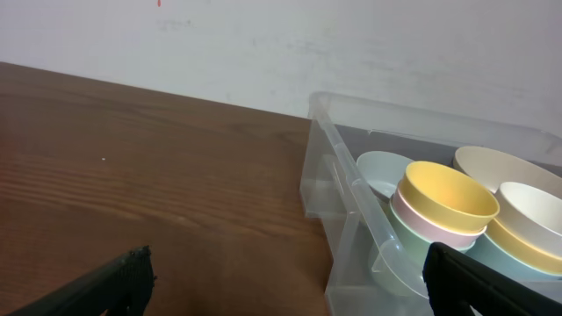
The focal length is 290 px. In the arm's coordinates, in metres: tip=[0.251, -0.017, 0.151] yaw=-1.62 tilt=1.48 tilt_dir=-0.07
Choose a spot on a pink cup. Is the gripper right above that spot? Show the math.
Pink cup: at (431, 230)
Spot straight below the gripper: below the image
Error right in the image ≈ 0.132 m
Error up in the image ≈ 0.097 m
Image right, in the arm's axes = (cos(yaw), sin(yaw)) = (cos(-1.62), sin(-1.62)) = (-0.049, -0.999)
Image up, in the arm's axes = (-sin(yaw), cos(yaw)) = (0.999, -0.049)
Move = error right × image right + error up × image up = 0.132 × (-0.049, -0.999) + 0.097 × (0.999, -0.049) = (0.090, -0.137) m
Goal = tip + move = (0.251, -0.017) + (0.090, -0.137) = (0.341, -0.154) m
Length of the move = √(0.090² + (-0.137)²) = 0.164 m
Lined up (within 0.02 m)? 0.164 ≥ 0.02, so no
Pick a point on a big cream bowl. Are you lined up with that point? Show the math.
Big cream bowl: at (496, 167)
Spot straight below the gripper: below the image
Error right in the image ≈ 0.335 m
Error up in the image ≈ 0.283 m
Image right, in the arm's axes = (cos(yaw), sin(yaw)) = (cos(-1.62), sin(-1.62)) = (-0.049, -0.999)
Image up, in the arm's axes = (-sin(yaw), cos(yaw)) = (0.999, -0.049)
Move = error right × image right + error up × image up = 0.335 × (-0.049, -0.999) + 0.283 × (0.999, -0.049) = (0.266, -0.349) m
Goal = tip + move = (0.251, -0.017) + (0.266, -0.349) = (0.517, -0.366) m
Length of the move = √(0.266² + (-0.349)²) = 0.439 m
Lined up (within 0.02 m)? 0.439 ≥ 0.02, so no
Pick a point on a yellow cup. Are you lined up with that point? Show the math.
Yellow cup: at (448, 195)
Spot straight below the gripper: below the image
Error right in the image ≈ 0.157 m
Error up in the image ≈ 0.131 m
Image right, in the arm's axes = (cos(yaw), sin(yaw)) = (cos(-1.62), sin(-1.62)) = (-0.049, -0.999)
Image up, in the arm's axes = (-sin(yaw), cos(yaw)) = (0.999, -0.049)
Move = error right × image right + error up × image up = 0.157 × (-0.049, -0.999) + 0.131 × (0.999, -0.049) = (0.123, -0.163) m
Goal = tip + move = (0.251, -0.017) + (0.123, -0.163) = (0.374, -0.180) m
Length of the move = √(0.123² + (-0.163)²) = 0.204 m
Lined up (within 0.02 m)? 0.204 ≥ 0.02, so no
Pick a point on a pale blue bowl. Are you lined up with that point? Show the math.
Pale blue bowl: at (381, 168)
Spot straight below the gripper: below the image
Error right in the image ≈ 0.164 m
Error up in the image ≈ 0.267 m
Image right, in the arm's axes = (cos(yaw), sin(yaw)) = (cos(-1.62), sin(-1.62)) = (-0.049, -0.999)
Image up, in the arm's axes = (-sin(yaw), cos(yaw)) = (0.999, -0.049)
Move = error right × image right + error up × image up = 0.164 × (-0.049, -0.999) + 0.267 × (0.999, -0.049) = (0.259, -0.177) m
Goal = tip + move = (0.251, -0.017) + (0.259, -0.177) = (0.510, -0.194) m
Length of the move = √(0.259² + (-0.177)²) = 0.314 m
Lined up (within 0.02 m)? 0.314 ≥ 0.02, so no
